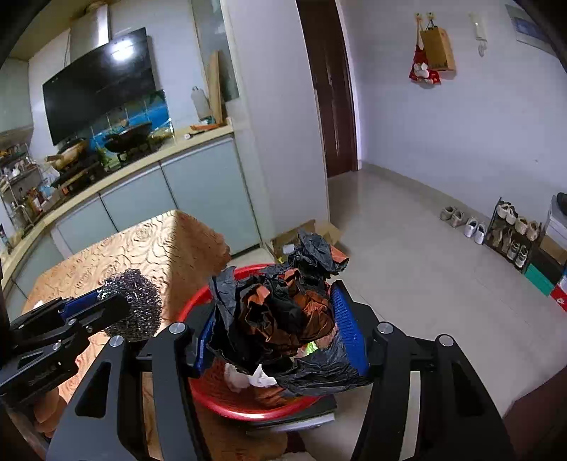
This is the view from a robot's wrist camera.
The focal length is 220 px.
1. What is the direct line distance between the crumpled black bag at pixel (280,312) and point (223,383)?
roughly 9 inches
2. Tell me the distance from the viewpoint to point (428,307).
roughly 33 inches
